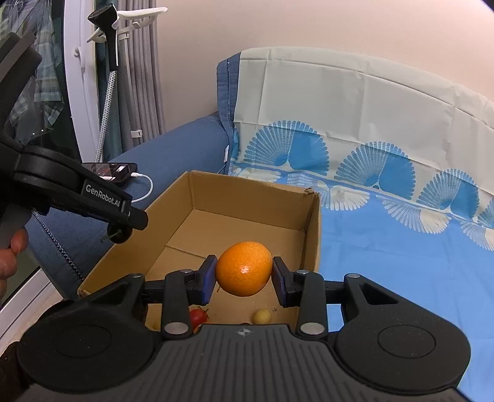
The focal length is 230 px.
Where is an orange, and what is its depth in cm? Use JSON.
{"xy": [244, 268], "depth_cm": 12.5}
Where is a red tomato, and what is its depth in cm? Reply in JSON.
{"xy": [198, 317], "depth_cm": 29.5}
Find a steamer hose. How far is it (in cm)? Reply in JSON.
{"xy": [106, 102], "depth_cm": 65.6}
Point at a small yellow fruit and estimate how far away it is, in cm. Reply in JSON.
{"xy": [262, 316], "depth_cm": 30.6}
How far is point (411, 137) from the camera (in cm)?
54.4
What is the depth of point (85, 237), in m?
0.31
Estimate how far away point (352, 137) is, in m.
0.62
